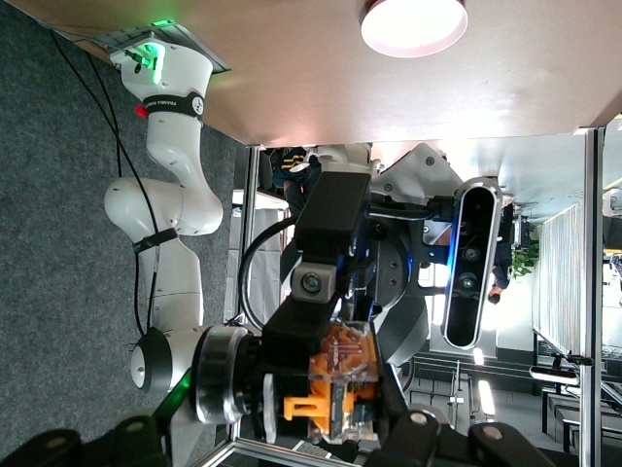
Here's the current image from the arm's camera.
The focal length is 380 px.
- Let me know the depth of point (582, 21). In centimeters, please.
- 69 cm
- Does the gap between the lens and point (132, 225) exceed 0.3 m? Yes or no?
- yes
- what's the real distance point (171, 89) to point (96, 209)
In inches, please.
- 15 in
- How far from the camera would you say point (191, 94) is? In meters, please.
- 0.81 m
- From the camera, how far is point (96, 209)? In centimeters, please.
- 94 cm
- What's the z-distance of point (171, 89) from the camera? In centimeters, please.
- 79 cm
